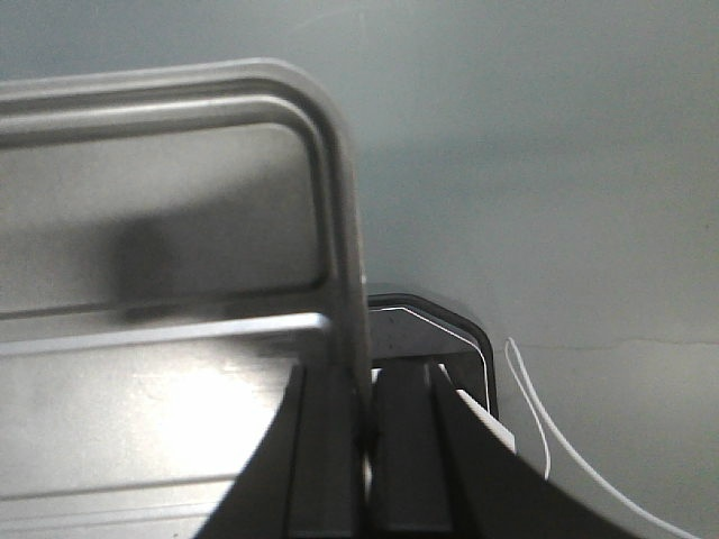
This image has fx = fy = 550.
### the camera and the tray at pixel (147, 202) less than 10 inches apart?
Yes.

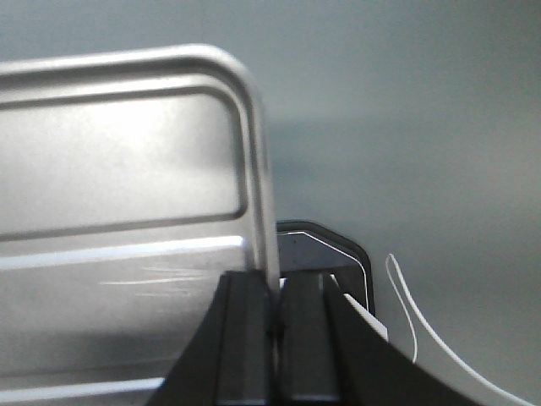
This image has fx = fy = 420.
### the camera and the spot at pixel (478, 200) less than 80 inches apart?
Yes.

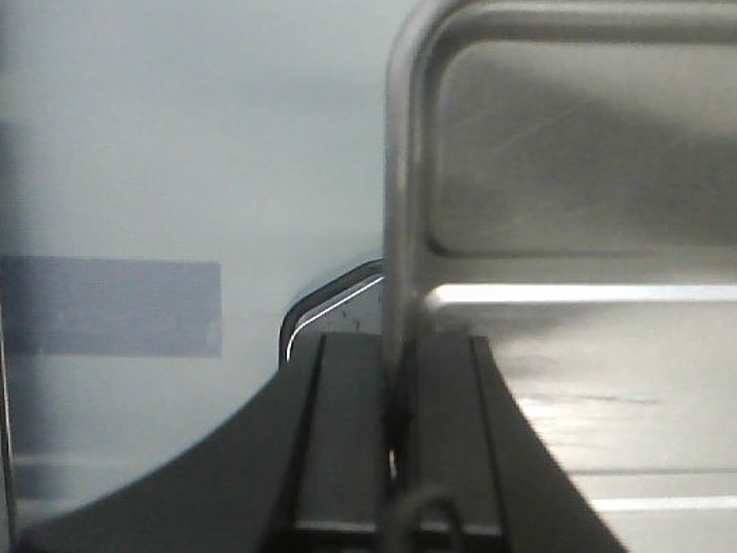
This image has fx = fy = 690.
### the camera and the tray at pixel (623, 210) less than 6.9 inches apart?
Yes.

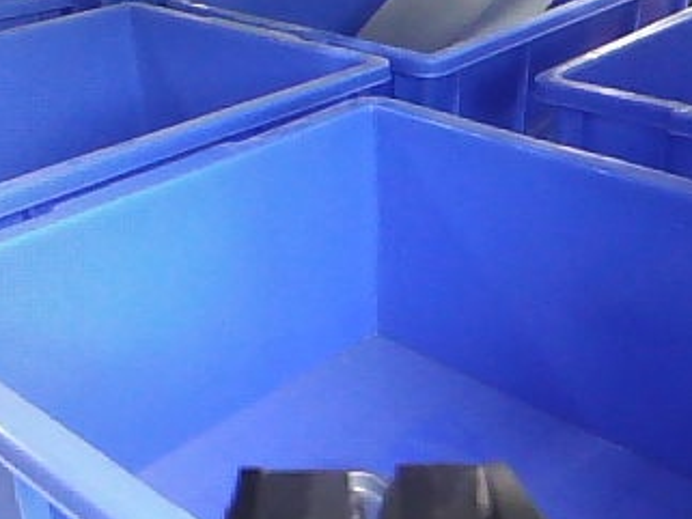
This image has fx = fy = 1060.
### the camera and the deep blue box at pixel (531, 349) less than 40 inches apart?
Yes.

